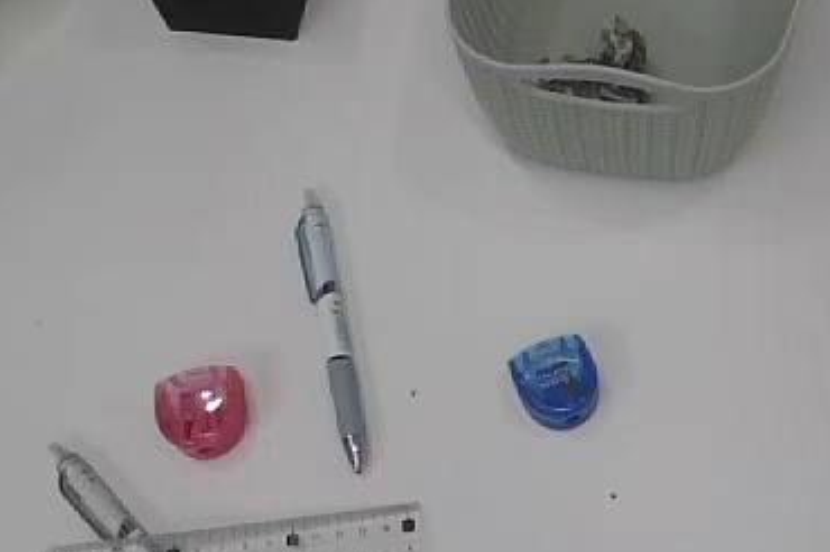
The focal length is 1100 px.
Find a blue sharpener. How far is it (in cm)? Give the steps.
Pixel: (550, 380)
Edges: (538, 341), (580, 426)
Size in pixels = √((580 − 538)² + (426 − 341)²) = 95 px
Actual size ≈ 4.3 cm
Distance = focal length × actual size ÷ size in pixels = 1100 × 4.3 ÷ 95 = 49.8 cm
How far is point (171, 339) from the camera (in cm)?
52.5
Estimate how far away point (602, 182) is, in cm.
54.4
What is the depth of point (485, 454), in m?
0.495
